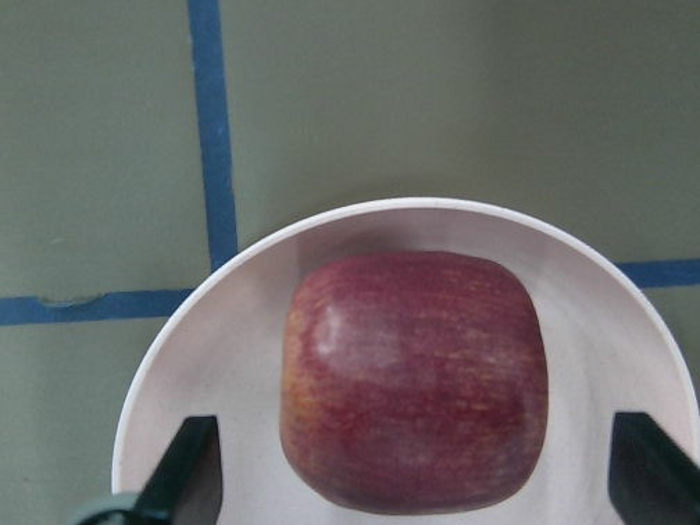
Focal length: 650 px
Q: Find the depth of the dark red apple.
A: 15.3 cm
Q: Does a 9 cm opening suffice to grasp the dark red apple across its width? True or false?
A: True
